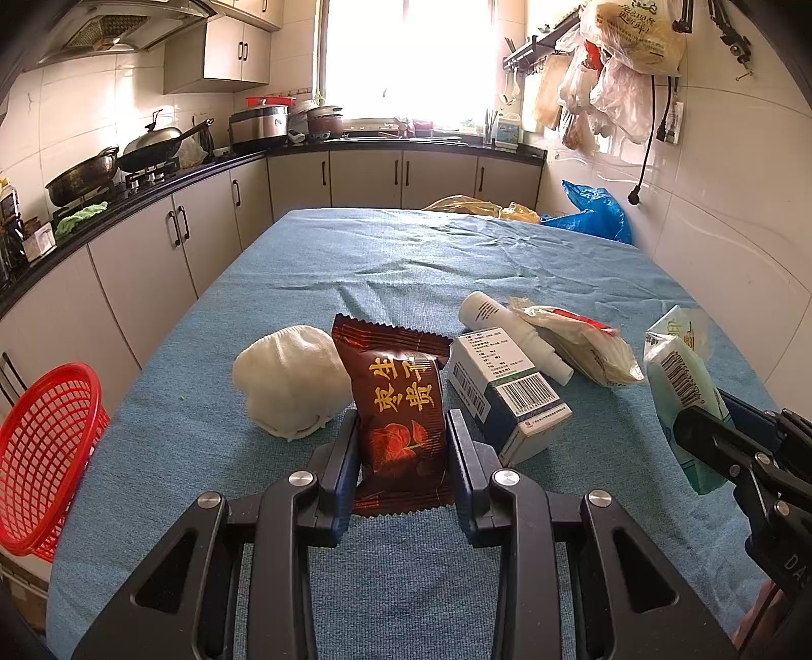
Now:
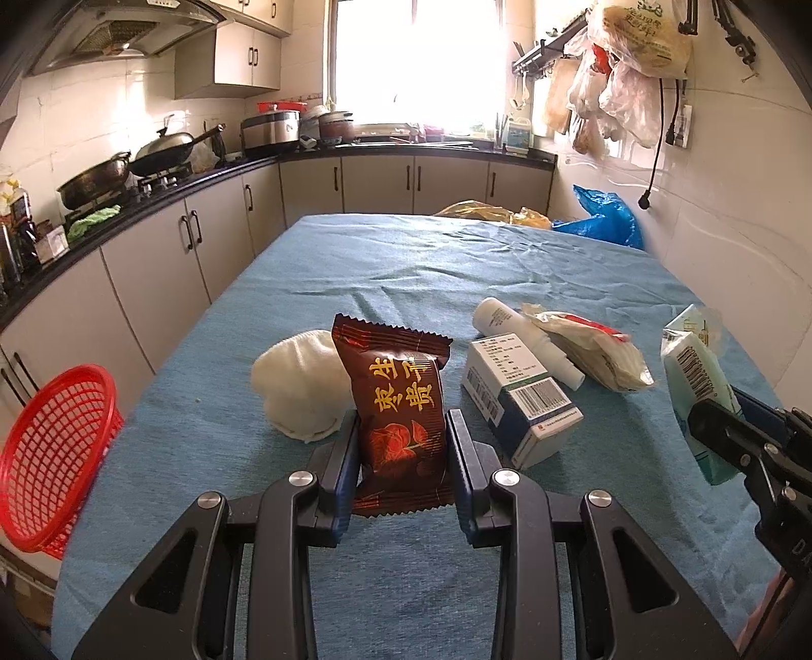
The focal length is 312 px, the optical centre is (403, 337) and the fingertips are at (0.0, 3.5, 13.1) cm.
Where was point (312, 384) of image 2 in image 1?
[294, 381]
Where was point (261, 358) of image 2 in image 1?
[243, 354]
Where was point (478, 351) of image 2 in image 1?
[464, 346]
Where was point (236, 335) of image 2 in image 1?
[220, 331]
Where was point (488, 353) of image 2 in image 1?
[474, 347]
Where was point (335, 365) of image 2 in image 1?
[319, 362]
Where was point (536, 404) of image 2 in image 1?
[523, 400]
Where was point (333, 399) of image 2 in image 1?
[316, 396]
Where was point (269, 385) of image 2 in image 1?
[251, 382]
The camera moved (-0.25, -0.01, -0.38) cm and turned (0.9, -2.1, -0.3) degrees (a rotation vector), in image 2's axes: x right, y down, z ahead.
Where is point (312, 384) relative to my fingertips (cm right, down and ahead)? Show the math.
In image 1: (294, 381)
Lens distortion: small
Without the rotation = (294, 381) rotated by (-0.9, 2.1, 0.3) degrees = (306, 385)
Shift in x = 306 − 312 = -6 px, too small to triangulate
Estimated depth ≈ 14.6 cm
Right of the camera ≈ -4.5 cm
Down from the camera ≈ 2.3 cm
Offset = (right, down, depth) − fingertips = (-4.5, 2.3, 14.6) − (0.0, 3.5, 13.1) = (-4.5, -1.2, 1.5) cm
Between the fingers? no
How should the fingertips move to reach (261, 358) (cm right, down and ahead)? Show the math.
In image 1: (243, 354)
Lens distortion: small
Without the rotation = (243, 354) rotated by (-0.9, 2.1, 0.3) degrees = (257, 358)
Shift in x = 257 − 261 = -4 px, too small to triangulate
Estimated depth ≈ 14.8 cm
Right of the camera ≈ -7.3 cm
Down from the camera ≈ 1.1 cm
Offset = (right, down, depth) − fingertips = (-7.3, 1.1, 14.8) − (0.0, 3.5, 13.1) = (-7.3, -2.4, 1.7) cm
Between the fingers? no
